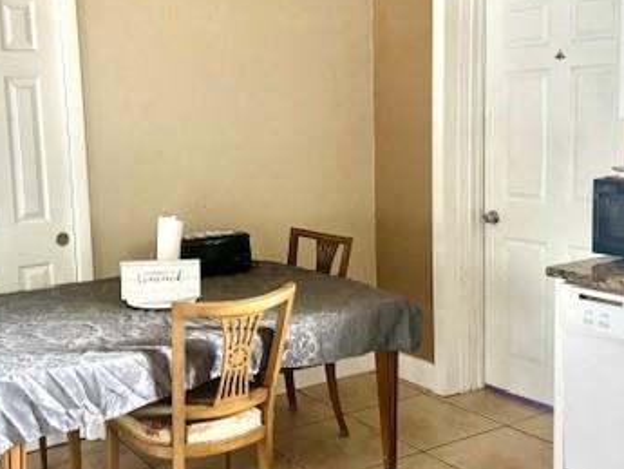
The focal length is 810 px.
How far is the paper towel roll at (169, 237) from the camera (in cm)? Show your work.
Opposite edges: (169, 215), (169, 260)
Actual size: about 17.0 cm
Apparent size = 260 - 215 = 45 px
Distance from the camera = focal length * actual size / apparent size = 810 * 17.0 / 45 = 306.0 cm
